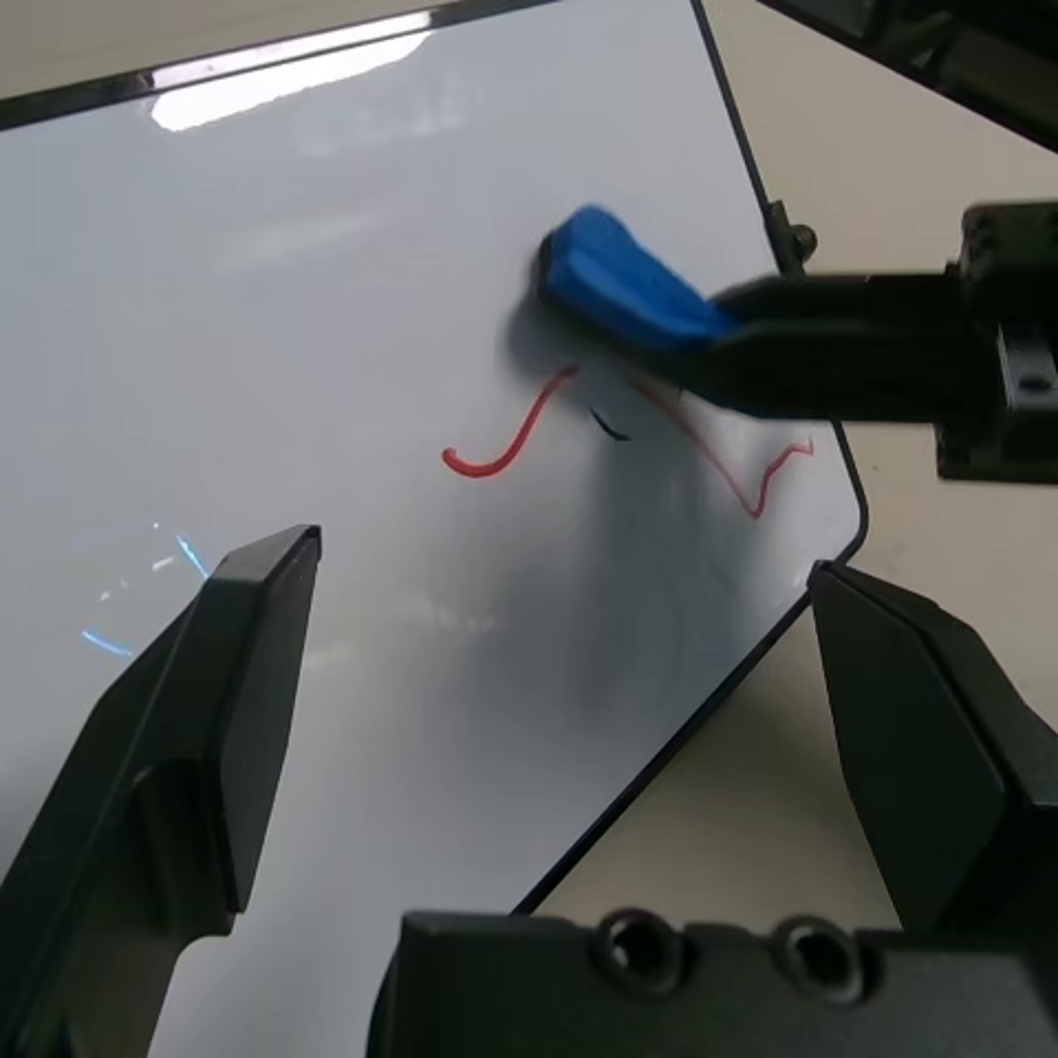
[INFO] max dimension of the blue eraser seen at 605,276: 4.5 cm
